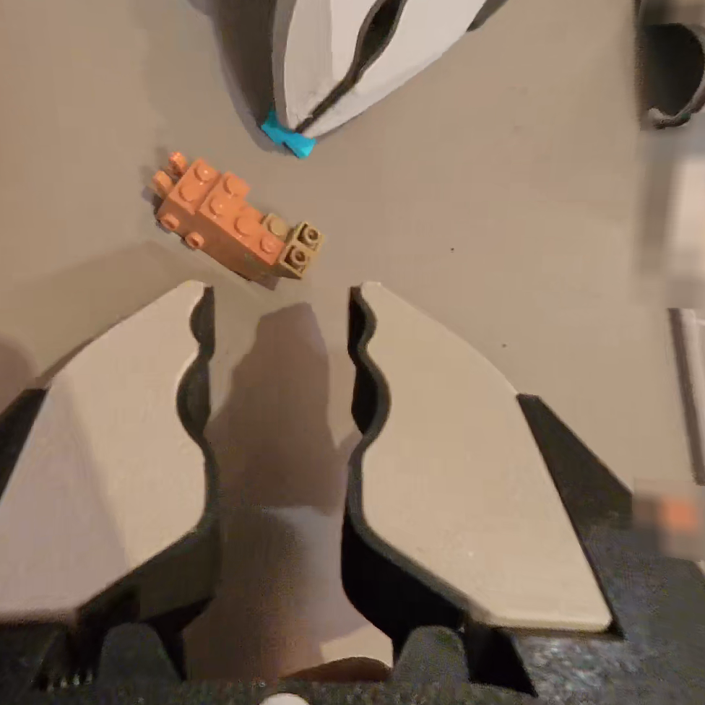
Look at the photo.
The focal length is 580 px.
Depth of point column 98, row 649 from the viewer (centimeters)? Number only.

6.3

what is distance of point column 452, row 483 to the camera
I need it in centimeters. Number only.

8.1

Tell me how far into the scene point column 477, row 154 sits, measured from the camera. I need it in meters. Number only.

0.223

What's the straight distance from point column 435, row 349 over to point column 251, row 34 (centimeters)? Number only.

14.2

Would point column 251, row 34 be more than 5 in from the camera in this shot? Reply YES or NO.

YES.

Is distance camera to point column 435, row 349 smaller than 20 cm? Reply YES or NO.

YES.

